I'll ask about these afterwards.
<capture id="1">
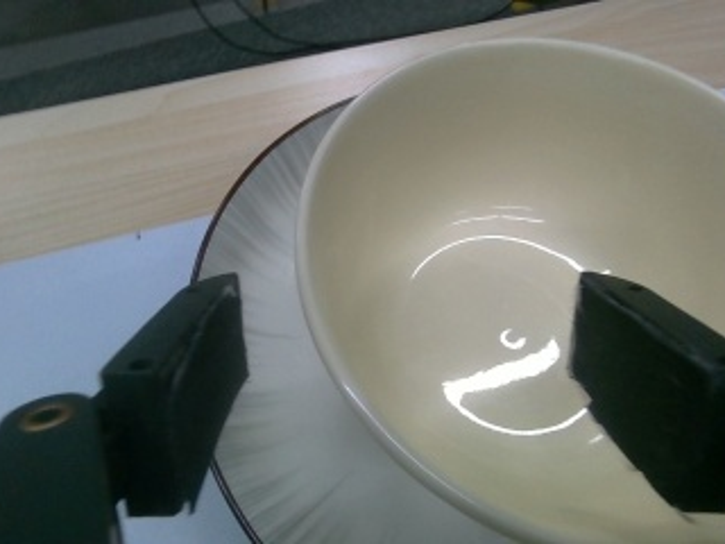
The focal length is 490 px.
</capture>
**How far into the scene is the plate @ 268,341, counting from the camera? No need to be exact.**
0.15 m

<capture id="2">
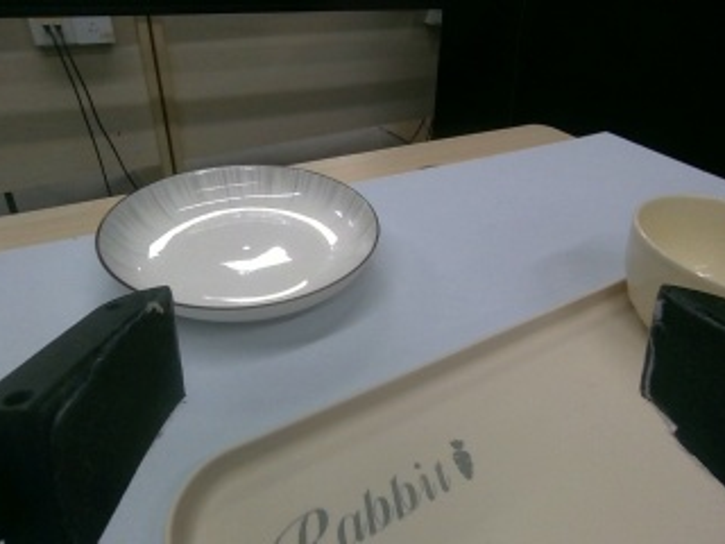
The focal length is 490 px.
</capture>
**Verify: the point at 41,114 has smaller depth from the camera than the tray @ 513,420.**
no

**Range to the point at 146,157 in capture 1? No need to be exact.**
0.23 m

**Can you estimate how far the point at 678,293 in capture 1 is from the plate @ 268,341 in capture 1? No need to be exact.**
0.12 m

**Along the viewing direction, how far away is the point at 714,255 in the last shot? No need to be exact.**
0.32 m

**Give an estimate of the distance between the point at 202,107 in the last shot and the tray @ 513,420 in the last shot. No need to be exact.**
1.42 m

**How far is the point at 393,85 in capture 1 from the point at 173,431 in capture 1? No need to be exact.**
0.09 m

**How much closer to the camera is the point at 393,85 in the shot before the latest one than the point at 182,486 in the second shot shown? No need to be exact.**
0.08 m

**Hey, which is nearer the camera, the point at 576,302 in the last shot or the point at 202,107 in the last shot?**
the point at 576,302 in the last shot

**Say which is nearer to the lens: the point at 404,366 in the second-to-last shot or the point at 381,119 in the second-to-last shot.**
the point at 381,119 in the second-to-last shot

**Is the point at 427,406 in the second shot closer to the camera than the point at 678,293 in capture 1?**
no

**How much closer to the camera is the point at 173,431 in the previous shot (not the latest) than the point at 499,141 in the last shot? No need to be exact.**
0.54 m

